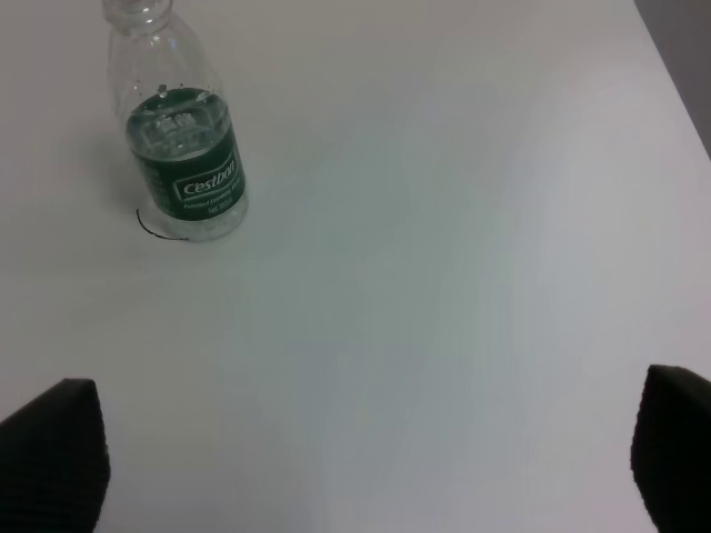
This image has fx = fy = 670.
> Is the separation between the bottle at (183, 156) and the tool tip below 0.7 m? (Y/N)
Y
